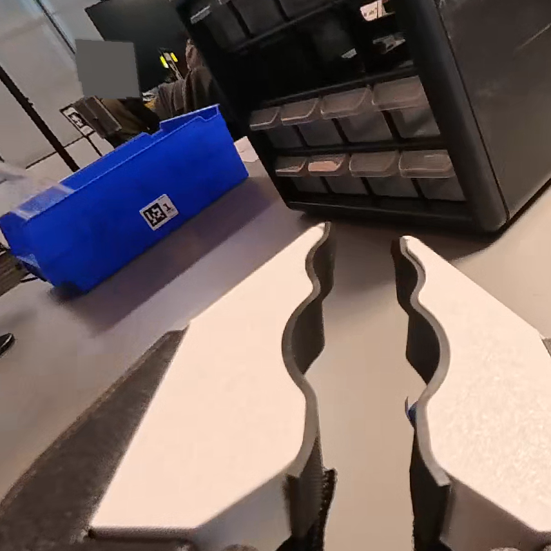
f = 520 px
If you measured from the camera, how much farther would pixel (209, 87) be than pixel (396, 245)?
Answer:
by 2.176 m
How far from pixel (209, 87) is pixel (106, 357)?
Answer:
Around 2.032 m, point to point.
is the camera less than 0.03 m away from pixel (287, 530)
Return a boolean.
Answer:
false
Pixel (106, 357) and pixel (91, 288): which one is nearer to the camera?
Answer:
Pixel (106, 357) is closer to the camera.
What depth would a depth sensor at the camera report for pixel (403, 374)?
Answer:
It's about 0.253 m away.
Give me the range from the camera to pixel (159, 449).
Answer:
Close to 0.077 m.
How far is it from pixel (396, 245) over to pixel (91, 288)?
Answer:
It's about 0.589 m.
